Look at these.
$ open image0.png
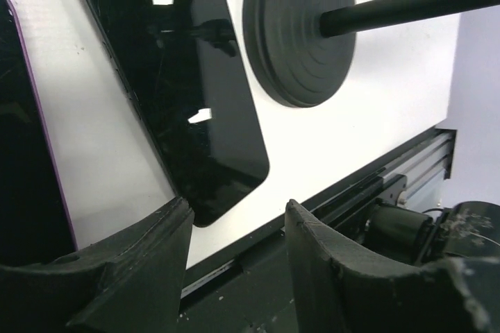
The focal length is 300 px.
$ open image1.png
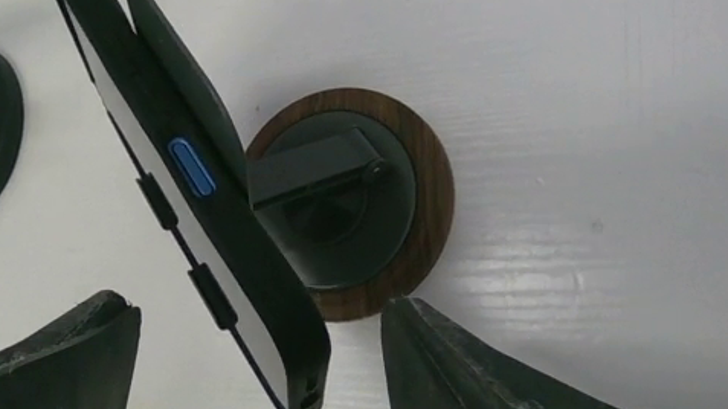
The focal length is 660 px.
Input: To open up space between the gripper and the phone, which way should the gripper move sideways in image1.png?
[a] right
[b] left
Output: [a] right
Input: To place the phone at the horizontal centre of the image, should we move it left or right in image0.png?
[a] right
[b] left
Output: [a] right
